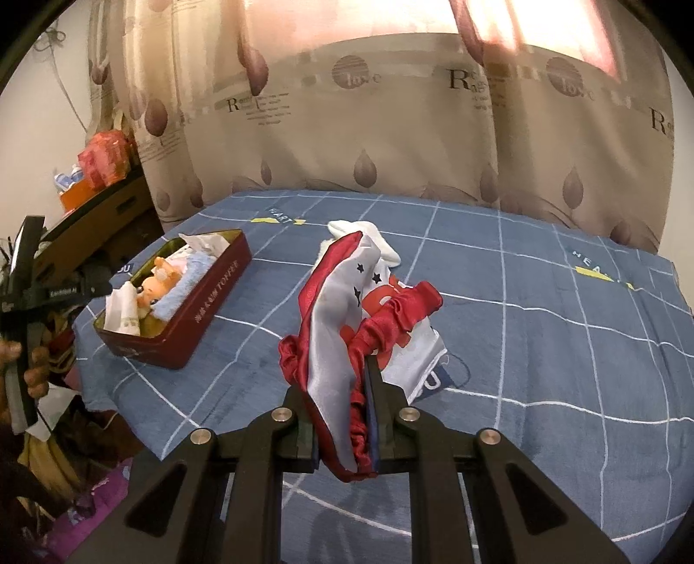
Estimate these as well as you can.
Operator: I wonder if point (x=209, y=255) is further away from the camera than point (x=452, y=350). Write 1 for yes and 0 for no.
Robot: 1
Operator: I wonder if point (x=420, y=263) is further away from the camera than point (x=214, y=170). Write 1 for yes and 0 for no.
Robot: 0
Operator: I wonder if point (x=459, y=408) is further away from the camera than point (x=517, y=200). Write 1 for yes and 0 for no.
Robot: 0
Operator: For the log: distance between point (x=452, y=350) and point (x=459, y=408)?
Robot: Straight line: 6.1 centimetres.
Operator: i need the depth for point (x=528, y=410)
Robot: Depth: 17.0 centimetres.
